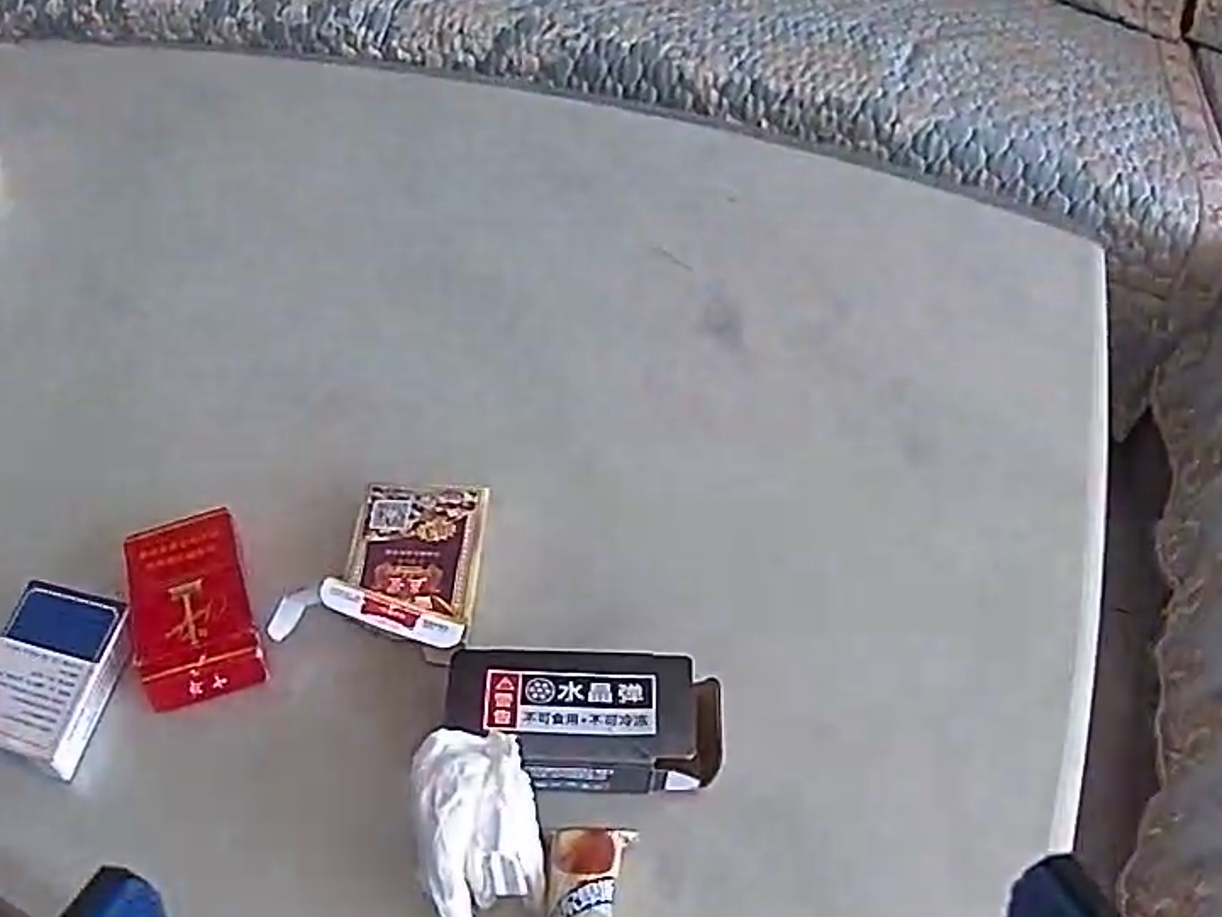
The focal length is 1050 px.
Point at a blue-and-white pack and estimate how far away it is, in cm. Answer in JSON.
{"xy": [46, 678], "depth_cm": 41.8}
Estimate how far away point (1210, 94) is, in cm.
104.9
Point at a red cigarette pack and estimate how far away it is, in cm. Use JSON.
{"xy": [190, 611], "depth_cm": 44.1}
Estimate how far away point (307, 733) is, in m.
0.435
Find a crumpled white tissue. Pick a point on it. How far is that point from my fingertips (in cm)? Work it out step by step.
Where the fingertips would meet: at (606, 870), depth ≈ 12.9 cm
Crumpled white tissue: at (475, 819), depth ≈ 36.8 cm
Forward = object depth − fingertip depth = 36.8 − 12.9 = 23.9 cm
Right of the fingertips ≈ -4.5 cm
Down from the fingertips ≈ 4.9 cm
Total distance = √(forward² + right² + down²) = √(23.9² + (-4.5)² + 4.9²) = 24.8 cm
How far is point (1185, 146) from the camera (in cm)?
92.7
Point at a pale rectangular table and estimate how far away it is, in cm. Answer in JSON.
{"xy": [766, 378], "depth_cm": 57.3}
